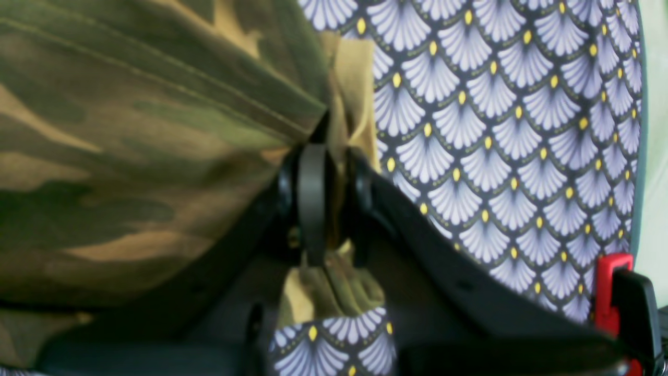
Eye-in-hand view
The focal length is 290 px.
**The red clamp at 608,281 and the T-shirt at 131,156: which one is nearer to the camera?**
the T-shirt

